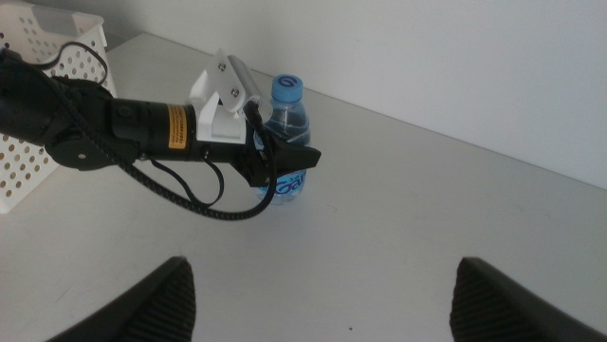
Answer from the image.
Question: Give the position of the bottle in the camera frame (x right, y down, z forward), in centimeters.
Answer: (-1.7, -4.9, 46.0)

